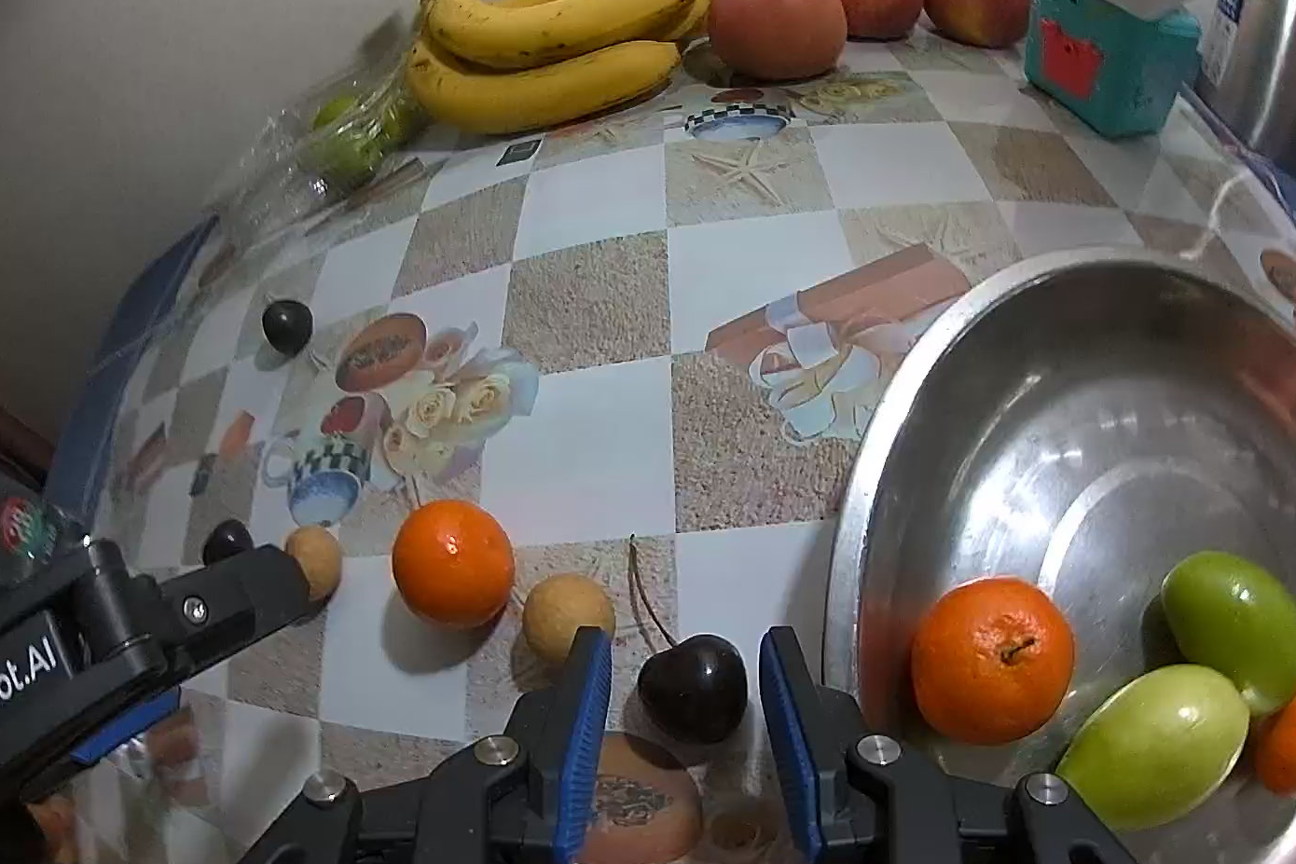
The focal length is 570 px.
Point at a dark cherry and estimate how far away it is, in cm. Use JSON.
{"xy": [694, 687], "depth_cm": 12.8}
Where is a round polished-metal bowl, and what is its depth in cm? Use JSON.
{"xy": [1103, 418], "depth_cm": 14.5}
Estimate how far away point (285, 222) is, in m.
0.312
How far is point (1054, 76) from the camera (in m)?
0.190
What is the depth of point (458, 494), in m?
0.185
